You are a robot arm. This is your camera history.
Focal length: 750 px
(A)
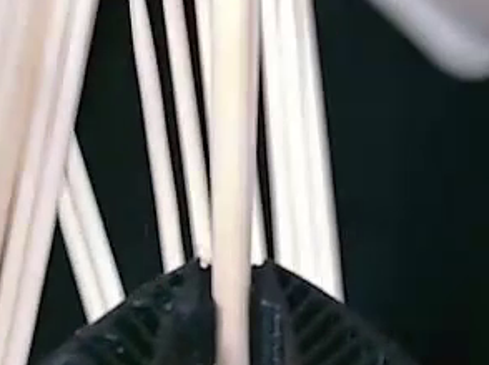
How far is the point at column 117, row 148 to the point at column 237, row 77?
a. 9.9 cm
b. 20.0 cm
a
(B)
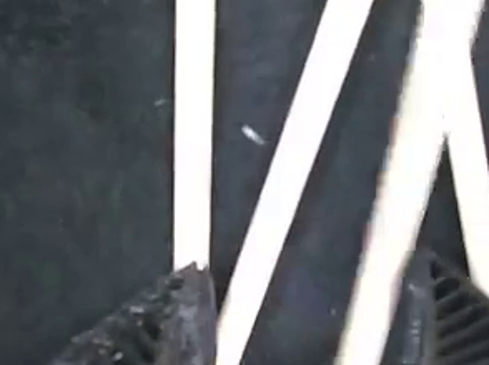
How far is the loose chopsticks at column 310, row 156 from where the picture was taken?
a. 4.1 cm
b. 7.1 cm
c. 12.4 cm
c
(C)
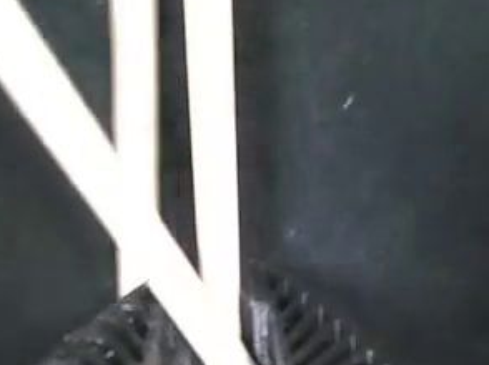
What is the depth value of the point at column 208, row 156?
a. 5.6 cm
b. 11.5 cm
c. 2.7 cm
b
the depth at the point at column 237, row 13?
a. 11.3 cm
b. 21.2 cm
a
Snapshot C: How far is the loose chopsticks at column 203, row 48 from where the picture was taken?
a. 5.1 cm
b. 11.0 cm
b
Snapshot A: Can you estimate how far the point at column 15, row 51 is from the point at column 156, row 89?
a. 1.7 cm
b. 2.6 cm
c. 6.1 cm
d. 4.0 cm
d
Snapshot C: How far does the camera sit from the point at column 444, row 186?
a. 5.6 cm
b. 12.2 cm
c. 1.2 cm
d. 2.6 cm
b
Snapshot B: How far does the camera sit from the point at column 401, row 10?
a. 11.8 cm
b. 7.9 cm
a
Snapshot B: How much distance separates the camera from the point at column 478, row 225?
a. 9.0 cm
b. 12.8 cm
b
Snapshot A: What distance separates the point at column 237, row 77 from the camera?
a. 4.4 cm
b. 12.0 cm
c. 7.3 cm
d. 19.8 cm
b
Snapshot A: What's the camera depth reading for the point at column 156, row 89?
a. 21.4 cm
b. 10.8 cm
a
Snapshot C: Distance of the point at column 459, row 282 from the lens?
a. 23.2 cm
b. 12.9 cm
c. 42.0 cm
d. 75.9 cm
b
